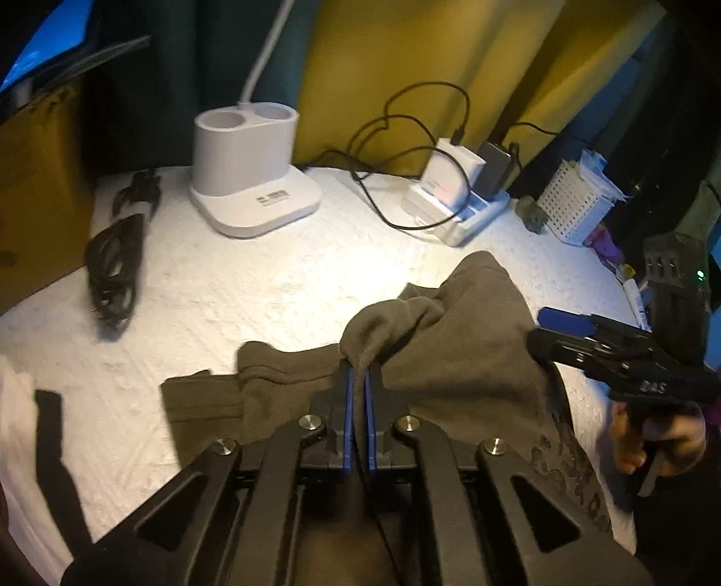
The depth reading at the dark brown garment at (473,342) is 144 millimetres.
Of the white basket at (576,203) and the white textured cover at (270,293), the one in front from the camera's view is the white textured cover.
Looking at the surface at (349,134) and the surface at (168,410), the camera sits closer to the surface at (168,410).
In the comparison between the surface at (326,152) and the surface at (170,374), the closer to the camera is the surface at (170,374).
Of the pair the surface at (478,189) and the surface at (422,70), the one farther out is the surface at (478,189).
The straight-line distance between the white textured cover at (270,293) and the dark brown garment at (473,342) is 127 millimetres.
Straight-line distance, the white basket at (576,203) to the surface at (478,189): 214 millimetres.
